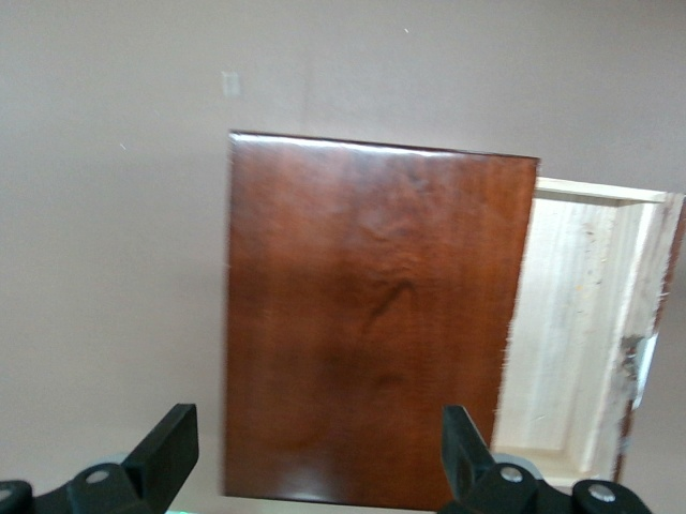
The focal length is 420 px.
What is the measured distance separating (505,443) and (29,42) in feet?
2.514

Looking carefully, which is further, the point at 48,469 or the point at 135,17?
the point at 48,469

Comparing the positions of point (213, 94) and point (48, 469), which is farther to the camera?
point (48, 469)

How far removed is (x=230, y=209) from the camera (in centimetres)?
35.0

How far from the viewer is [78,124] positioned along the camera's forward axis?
0.538 m

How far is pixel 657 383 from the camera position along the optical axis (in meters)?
0.601

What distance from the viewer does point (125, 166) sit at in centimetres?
54.8

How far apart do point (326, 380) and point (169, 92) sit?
416 millimetres

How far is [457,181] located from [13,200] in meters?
0.583

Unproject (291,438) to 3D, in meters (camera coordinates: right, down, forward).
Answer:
(-0.052, 0.167, 0.390)

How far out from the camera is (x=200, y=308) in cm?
58.5

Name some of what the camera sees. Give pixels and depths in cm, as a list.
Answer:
- dark-brown wooden box [364,320]: 36.7 cm
- drawer [579,333]: 46.5 cm

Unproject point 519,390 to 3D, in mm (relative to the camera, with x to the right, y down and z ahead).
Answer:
(199, 148, 475)

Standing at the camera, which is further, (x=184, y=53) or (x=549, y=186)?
(x=184, y=53)

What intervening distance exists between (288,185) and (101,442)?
54.3 cm

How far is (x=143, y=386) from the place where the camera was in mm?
606

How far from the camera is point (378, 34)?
1.695ft

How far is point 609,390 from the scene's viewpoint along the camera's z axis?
1.411ft
